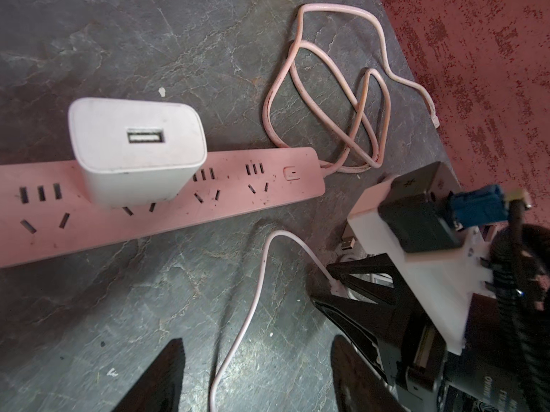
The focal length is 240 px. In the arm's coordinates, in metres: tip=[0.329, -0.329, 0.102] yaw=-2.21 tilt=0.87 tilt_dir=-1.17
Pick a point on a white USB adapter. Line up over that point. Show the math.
White USB adapter: pixel (136, 148)
Going straight down, the gripper lands at: (192, 317)
Error right in the image: about -0.051 m
Error up in the image: about 0.068 m
Image right, in the arm's axes = (cos(yaw), sin(yaw)) = (cos(-2.21), sin(-2.21)) = (-0.597, -0.803)
Image up, in the arm's axes = (-sin(yaw), cos(yaw)) = (0.803, -0.597)
Move = error right * image right + error up * image up = -0.051 * (-0.597, -0.803) + 0.068 * (0.803, -0.597) = (0.085, 0.000) m
Target = tip + move = (0.329, -0.329) + (0.085, 0.000) = (0.414, -0.329) m
Length of the move = sqrt(0.085^2 + 0.000^2) = 0.085 m
Already lined up (within 0.02 m)? 0.085 >= 0.02, so no
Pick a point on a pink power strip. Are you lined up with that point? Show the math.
Pink power strip: pixel (9, 223)
Going straight down, the gripper lands at: (192, 317)
Error right in the image: about -0.096 m
Error up in the image: about 0.048 m
Image right, in the arm's axes = (cos(yaw), sin(yaw)) = (cos(-2.21), sin(-2.21)) = (-0.597, -0.803)
Image up, in the arm's axes = (-sin(yaw), cos(yaw)) = (0.803, -0.597)
Move = error right * image right + error up * image up = -0.096 * (-0.597, -0.803) + 0.048 * (0.803, -0.597) = (0.096, 0.048) m
Target = tip + move = (0.329, -0.329) + (0.096, 0.048) = (0.425, -0.281) m
Length of the move = sqrt(0.096^2 + 0.048^2) = 0.107 m
Lined up (within 0.02 m)? 0.107 >= 0.02, so no
